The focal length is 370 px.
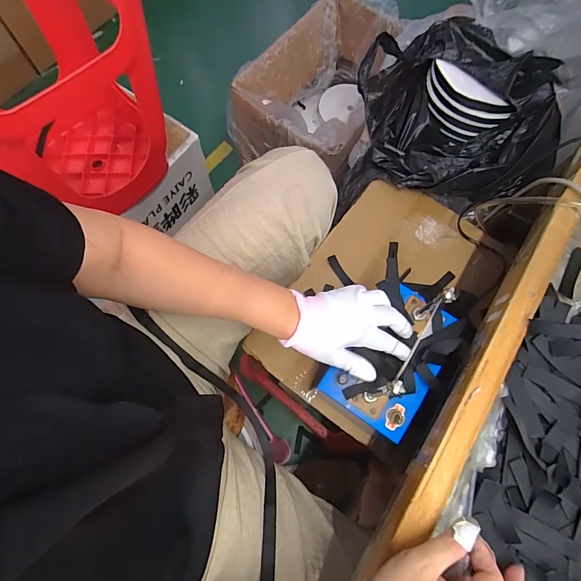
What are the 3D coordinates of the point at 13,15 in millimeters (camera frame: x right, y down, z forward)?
(-833, -829, 1104)

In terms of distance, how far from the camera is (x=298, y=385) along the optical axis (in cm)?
56.2

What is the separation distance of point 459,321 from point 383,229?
23.7cm

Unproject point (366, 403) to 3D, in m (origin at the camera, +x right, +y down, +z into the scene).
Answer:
(0.090, 0.133, 0.433)

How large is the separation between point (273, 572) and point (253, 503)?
0.070m

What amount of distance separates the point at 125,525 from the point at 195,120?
57.37 inches

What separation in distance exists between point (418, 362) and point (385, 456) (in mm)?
181

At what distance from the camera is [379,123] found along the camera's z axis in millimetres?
728

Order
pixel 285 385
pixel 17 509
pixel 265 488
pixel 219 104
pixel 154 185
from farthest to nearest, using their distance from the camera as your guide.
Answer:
pixel 219 104 → pixel 154 185 → pixel 285 385 → pixel 265 488 → pixel 17 509

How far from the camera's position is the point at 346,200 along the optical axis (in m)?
0.721

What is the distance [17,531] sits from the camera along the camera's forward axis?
162 millimetres

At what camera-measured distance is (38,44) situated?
1.175 metres

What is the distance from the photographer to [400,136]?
71.2 centimetres

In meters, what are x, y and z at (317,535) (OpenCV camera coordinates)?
(0.032, 0.296, 0.443)

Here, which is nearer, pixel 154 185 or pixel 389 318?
pixel 389 318

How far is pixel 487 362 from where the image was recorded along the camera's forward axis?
14.68 inches

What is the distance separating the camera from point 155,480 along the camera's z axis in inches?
11.10

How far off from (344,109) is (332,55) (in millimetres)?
156

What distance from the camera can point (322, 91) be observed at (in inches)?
47.94

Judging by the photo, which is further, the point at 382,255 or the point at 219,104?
the point at 219,104

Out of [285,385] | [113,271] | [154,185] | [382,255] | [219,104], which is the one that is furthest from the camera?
[219,104]

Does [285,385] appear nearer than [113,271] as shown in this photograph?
No

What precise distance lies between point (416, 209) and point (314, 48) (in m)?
0.699
